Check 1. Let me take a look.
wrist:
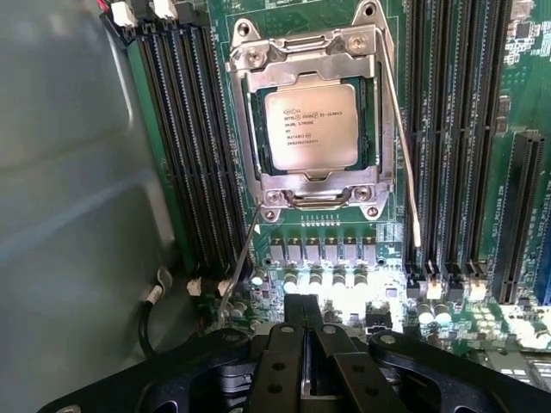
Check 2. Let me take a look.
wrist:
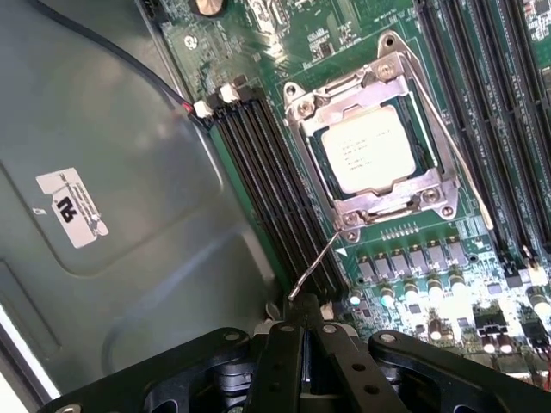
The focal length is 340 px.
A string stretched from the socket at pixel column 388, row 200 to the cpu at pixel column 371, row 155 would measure 1 inch.
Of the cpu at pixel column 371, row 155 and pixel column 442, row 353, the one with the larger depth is the cpu at pixel column 371, row 155.
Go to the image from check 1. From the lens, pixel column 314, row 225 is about 8 inches away.
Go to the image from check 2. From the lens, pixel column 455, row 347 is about 8 inches away.
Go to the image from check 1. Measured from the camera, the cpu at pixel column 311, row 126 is 6 inches away.
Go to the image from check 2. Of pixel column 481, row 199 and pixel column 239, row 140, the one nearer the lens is pixel column 481, row 199.
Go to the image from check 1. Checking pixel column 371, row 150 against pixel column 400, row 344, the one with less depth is pixel column 400, row 344.
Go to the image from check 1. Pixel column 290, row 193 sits 7 inches from the camera.
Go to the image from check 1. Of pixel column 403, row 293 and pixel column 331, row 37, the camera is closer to pixel column 331, row 37.
